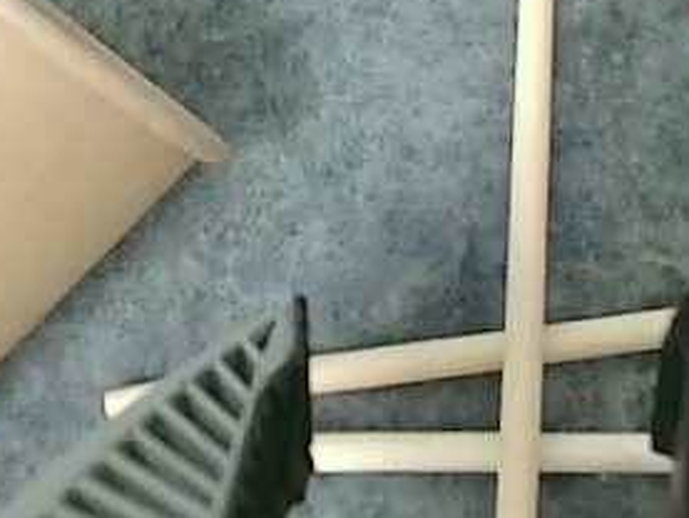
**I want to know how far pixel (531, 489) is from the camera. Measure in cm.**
16.9 centimeters

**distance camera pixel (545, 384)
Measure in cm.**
17.5 centimeters

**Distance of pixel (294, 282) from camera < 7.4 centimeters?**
no

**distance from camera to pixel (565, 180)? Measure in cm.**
17.9 centimeters

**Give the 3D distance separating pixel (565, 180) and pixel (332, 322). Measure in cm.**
4.4 centimeters

